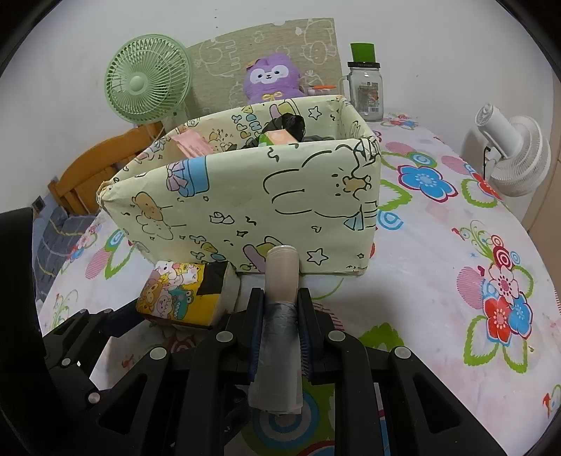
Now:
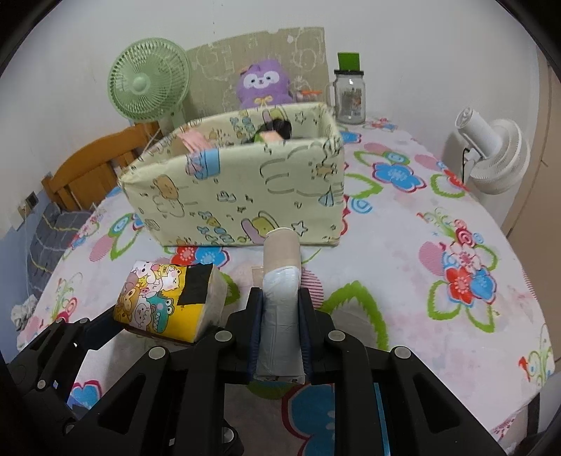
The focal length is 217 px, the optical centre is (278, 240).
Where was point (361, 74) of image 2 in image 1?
[377, 66]
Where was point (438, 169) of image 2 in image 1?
[466, 172]
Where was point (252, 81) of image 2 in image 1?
[260, 76]
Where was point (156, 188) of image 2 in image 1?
[137, 207]
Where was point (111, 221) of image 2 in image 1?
[109, 233]
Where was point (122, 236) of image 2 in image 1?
[117, 252]
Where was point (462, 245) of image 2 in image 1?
[500, 267]
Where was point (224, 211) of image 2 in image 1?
[221, 235]
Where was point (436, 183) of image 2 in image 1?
[467, 190]
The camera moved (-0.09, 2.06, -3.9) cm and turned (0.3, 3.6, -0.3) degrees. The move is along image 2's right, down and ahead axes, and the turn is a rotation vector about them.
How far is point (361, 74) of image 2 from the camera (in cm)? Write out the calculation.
In image 1: (377, 66)
Lens distortion: too large to triangulate
Depth by eye ≈ 35.4 cm
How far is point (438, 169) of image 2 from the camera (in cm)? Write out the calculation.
In image 1: (466, 172)
Lens distortion: too large to triangulate
Depth by eye ≈ 27.0 cm
